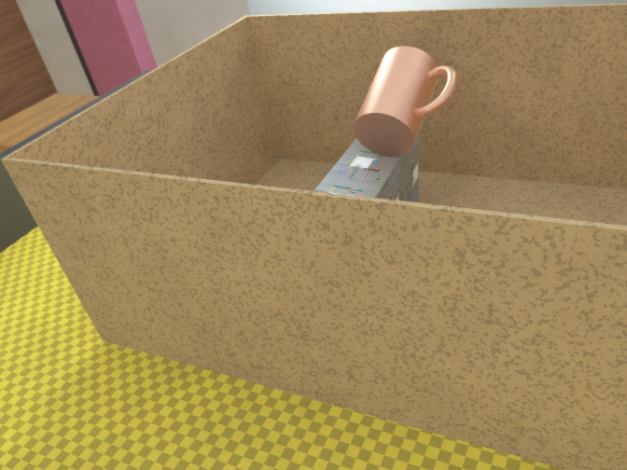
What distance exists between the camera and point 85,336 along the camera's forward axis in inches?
24.32

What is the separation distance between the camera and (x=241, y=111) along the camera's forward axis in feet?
2.523

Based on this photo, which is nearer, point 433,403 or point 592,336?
point 592,336

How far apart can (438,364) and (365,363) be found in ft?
0.203

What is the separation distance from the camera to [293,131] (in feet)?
2.732

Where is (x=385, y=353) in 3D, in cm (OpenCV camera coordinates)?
(5.4, 8.9, 41.3)

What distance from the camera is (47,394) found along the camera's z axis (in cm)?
55.7

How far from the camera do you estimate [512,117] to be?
671 millimetres

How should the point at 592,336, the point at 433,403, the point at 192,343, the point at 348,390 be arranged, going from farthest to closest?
the point at 192,343 → the point at 348,390 → the point at 433,403 → the point at 592,336

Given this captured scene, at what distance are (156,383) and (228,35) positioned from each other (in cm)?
43.9

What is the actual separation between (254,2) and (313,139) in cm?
55.4

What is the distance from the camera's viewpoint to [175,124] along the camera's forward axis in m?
0.658

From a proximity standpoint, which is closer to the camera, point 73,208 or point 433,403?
point 433,403

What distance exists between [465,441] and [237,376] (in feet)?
0.705

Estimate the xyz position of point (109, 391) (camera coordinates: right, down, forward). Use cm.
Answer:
(-19.6, 15.0, 54.6)

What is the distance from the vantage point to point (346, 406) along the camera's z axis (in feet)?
1.569

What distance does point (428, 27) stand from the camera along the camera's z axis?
65.3 cm
